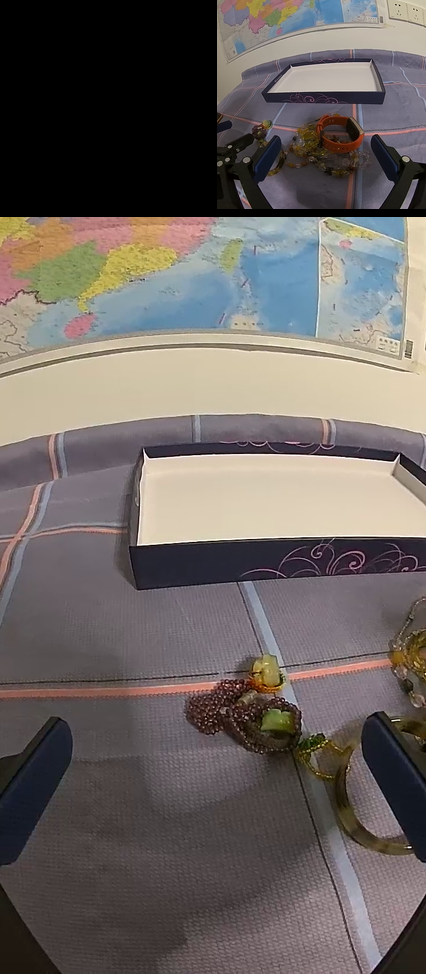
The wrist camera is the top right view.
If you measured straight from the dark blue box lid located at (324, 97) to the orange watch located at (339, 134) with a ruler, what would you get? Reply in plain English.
About 8.6 centimetres.

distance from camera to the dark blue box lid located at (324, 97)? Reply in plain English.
It's about 22.7 centimetres away.

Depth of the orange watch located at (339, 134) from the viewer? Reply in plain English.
Looks like 17.3 centimetres.

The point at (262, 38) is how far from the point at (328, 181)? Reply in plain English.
My estimate is 60.0 centimetres.

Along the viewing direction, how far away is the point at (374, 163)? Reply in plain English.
Its depth is about 12.3 centimetres.

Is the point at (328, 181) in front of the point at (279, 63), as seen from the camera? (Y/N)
Y

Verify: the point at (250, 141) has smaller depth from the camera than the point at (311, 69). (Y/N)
Y

